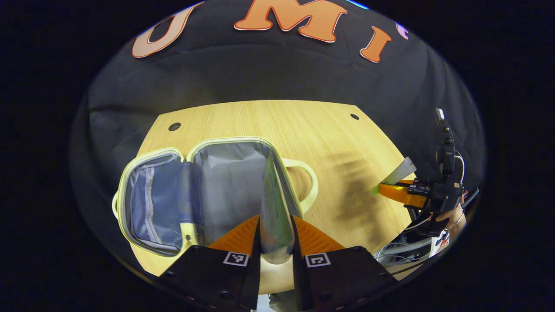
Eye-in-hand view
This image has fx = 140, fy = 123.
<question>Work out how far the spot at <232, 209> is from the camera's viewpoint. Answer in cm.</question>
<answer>29.6</answer>
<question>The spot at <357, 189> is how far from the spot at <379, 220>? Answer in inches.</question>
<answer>5.7</answer>
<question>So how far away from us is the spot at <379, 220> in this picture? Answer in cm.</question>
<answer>30.6</answer>
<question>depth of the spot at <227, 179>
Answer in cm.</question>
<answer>34.2</answer>
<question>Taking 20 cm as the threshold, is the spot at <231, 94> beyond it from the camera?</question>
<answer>yes</answer>
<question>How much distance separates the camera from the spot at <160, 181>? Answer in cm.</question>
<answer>26.3</answer>
